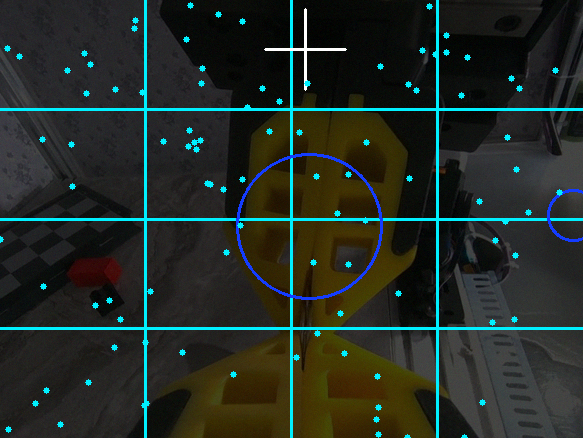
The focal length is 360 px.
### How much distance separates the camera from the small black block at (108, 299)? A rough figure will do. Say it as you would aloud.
forty-seven centimetres

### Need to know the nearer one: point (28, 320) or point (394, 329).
point (394, 329)

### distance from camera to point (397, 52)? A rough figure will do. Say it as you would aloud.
eight centimetres

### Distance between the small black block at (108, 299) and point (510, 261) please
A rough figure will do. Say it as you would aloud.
fifty-two centimetres

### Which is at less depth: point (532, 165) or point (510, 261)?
point (510, 261)

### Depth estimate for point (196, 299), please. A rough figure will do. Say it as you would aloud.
forty-seven centimetres

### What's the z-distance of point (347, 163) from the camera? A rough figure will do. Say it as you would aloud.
nine centimetres

